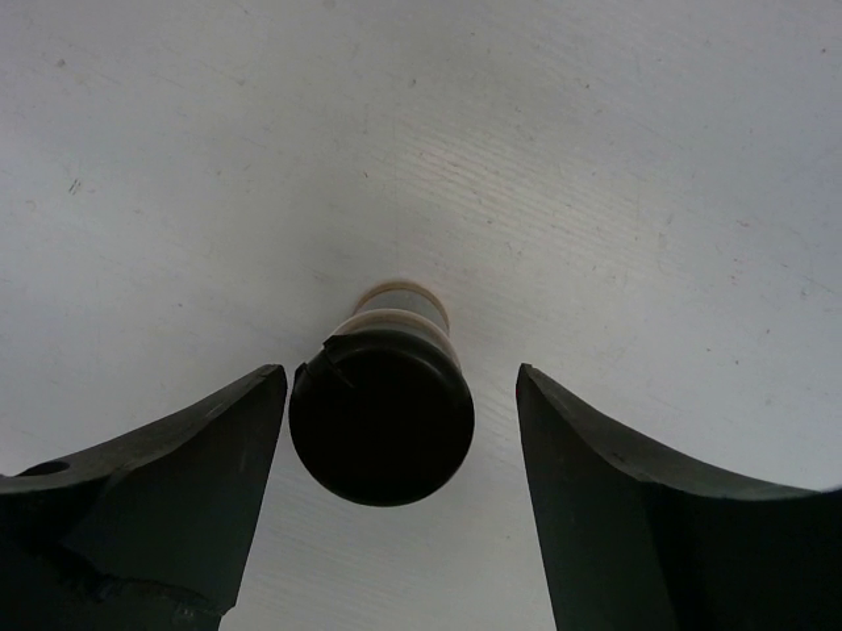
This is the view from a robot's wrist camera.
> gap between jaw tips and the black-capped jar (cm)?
Roughly 4.2 cm.
